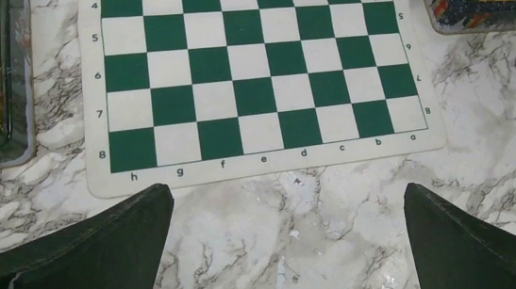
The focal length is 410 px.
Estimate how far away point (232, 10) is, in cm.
40.9
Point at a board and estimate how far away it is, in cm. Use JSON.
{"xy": [257, 75], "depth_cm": 39.2}
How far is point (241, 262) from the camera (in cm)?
34.0
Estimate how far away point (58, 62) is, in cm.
36.1
